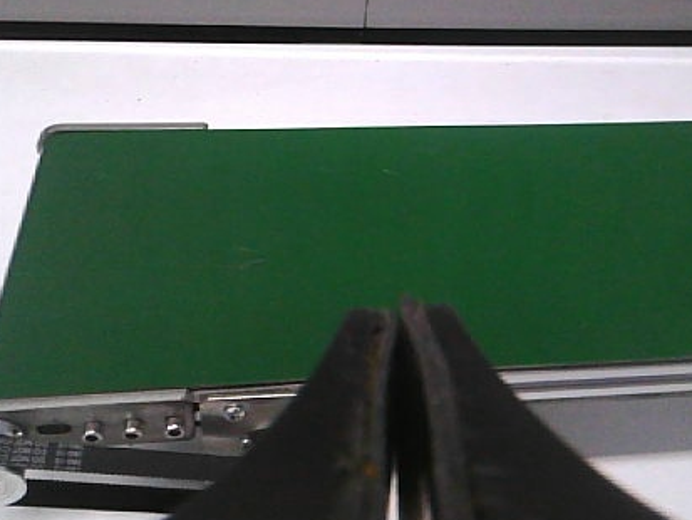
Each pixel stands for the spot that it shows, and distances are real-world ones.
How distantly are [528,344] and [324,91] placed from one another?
10.92 inches

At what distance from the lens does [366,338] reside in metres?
0.11

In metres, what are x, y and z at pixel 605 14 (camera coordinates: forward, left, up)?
(0.594, -0.195, 0.184)

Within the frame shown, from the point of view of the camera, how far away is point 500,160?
1.341ft

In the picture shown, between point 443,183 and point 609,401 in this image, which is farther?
point 443,183

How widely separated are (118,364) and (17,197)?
0.19 m

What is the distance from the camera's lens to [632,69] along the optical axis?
586 mm

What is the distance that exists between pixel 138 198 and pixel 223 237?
4.6 cm

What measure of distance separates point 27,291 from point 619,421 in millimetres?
268

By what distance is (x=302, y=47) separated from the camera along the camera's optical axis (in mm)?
585

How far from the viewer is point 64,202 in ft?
1.23

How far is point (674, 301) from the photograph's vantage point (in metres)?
0.35

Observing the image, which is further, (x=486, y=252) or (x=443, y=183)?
(x=443, y=183)

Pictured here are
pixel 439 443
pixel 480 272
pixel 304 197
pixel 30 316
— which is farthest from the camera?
pixel 304 197

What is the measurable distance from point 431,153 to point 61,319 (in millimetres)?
187

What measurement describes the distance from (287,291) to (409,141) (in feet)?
0.38

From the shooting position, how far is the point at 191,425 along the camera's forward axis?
1.039ft

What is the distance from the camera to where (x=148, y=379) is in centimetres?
31.6

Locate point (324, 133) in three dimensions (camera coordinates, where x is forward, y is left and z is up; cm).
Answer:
(41.5, 1.1, 6.4)

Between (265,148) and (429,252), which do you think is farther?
(265,148)

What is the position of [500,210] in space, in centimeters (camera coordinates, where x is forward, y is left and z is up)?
(38.4, -7.3, 2.3)

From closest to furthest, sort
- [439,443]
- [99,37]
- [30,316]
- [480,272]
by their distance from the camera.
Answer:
1. [439,443]
2. [30,316]
3. [480,272]
4. [99,37]

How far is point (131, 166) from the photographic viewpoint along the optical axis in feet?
1.29
